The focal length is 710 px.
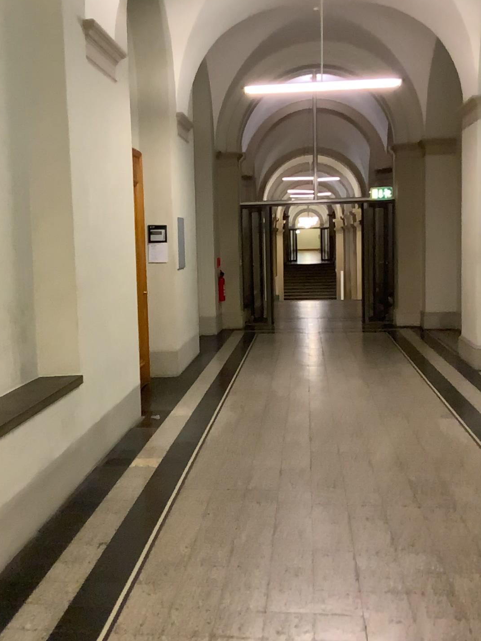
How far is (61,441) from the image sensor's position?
4365 millimetres

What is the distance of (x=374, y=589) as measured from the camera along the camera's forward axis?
10.5 feet

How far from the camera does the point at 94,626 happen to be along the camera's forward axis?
292 cm

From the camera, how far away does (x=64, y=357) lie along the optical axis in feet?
15.1

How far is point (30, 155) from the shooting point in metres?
4.42

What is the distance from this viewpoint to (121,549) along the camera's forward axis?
365 cm

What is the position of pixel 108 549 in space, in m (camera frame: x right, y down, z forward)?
(-0.67, 1.16, 3.65)

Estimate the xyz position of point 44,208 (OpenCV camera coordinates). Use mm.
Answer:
(-1246, -708, 4478)

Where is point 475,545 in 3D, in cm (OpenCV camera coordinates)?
(116, 111, 361)

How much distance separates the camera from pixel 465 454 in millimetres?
4987

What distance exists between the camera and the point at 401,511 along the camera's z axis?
4038mm

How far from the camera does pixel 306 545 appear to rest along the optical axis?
364 cm
